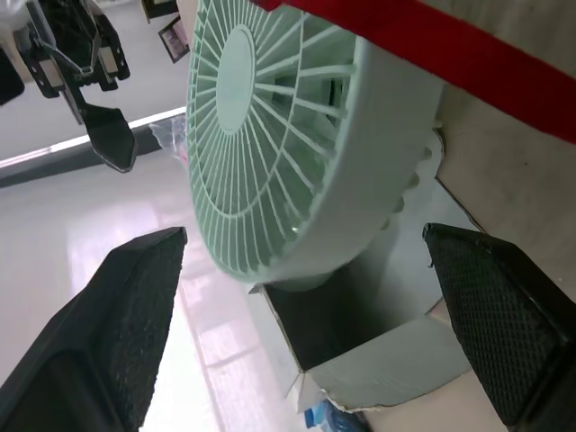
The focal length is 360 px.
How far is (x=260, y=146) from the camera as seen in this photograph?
123 millimetres

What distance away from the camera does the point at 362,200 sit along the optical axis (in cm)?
8.5

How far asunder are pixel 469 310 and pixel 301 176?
0.053 m

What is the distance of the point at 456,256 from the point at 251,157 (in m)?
0.078

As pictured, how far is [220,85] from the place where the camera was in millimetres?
163

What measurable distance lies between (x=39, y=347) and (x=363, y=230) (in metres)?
0.071

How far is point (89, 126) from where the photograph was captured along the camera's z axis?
28.9 cm

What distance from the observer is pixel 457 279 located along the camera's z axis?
8.5 centimetres

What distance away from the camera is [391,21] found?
0.064m

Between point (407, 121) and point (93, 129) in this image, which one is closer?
point (407, 121)

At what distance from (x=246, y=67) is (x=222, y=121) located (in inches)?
1.46

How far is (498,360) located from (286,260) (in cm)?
5.7

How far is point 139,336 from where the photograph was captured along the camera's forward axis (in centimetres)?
6.7

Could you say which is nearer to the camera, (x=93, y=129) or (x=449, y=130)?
(x=449, y=130)

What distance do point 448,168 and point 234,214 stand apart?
3.54 inches

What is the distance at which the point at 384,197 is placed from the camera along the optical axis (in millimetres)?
85

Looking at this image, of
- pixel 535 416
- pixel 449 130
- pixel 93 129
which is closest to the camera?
pixel 535 416

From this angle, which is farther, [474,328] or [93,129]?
[93,129]

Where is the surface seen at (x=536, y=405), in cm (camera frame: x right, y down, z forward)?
(4.3, 3.3, 6.1)

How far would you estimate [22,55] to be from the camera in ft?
0.800

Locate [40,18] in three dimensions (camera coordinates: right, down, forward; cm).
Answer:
(-15.9, -12.6, 22.7)

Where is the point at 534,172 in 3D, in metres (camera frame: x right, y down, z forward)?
(0.076, -0.013, 0.109)

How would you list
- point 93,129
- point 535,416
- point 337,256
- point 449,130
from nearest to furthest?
point 535,416, point 337,256, point 449,130, point 93,129
